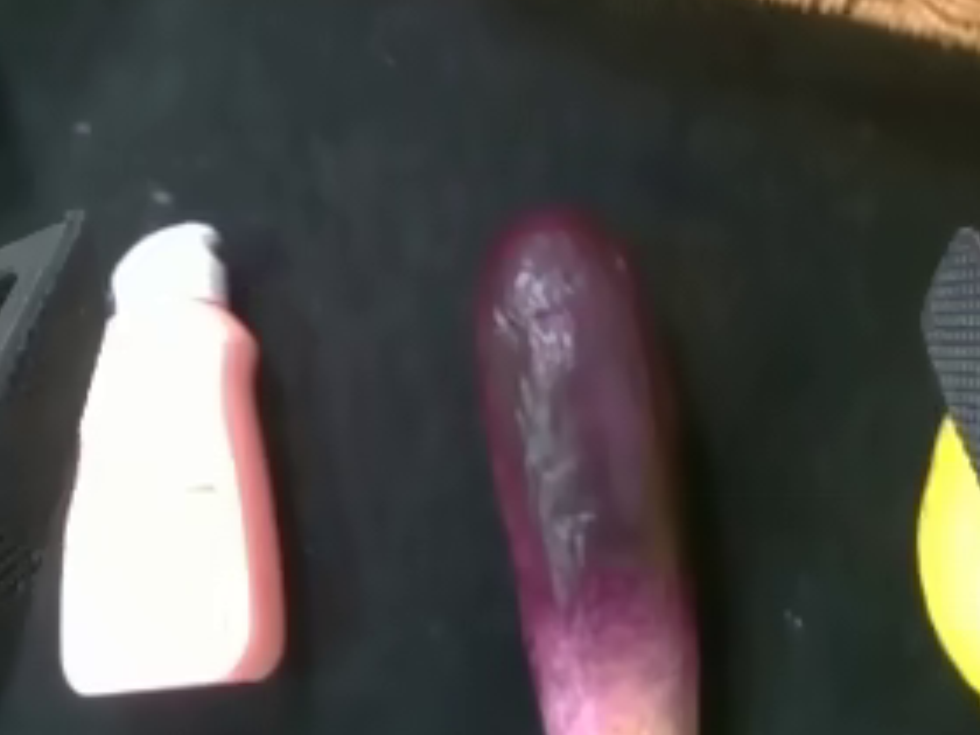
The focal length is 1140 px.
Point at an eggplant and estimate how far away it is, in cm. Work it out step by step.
Location: (565, 348)
Opposite edges: (514, 579), (681, 559)
Size in pixels = √((681 - 514)² + (579 - 559)²) = 168 px
Physical size ≈ 3.5 cm
Distance from the camera = focal length × physical size / size in pixels = 1140 × 3.5 / 168 = 23.8 cm
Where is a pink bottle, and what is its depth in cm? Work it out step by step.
Location: (169, 621)
Opposite edges: (171, 229), (171, 687)
Size in pixels = 687 - 229 = 458 px
Physical size ≈ 11.6 cm
Distance from the camera = focal length × physical size / size in pixels = 1140 × 11.6 / 458 = 28.9 cm
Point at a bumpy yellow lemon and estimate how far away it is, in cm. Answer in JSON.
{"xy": [978, 607], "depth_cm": 20.7}
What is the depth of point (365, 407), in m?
0.30
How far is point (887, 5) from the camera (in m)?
0.27
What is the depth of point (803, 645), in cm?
24.9
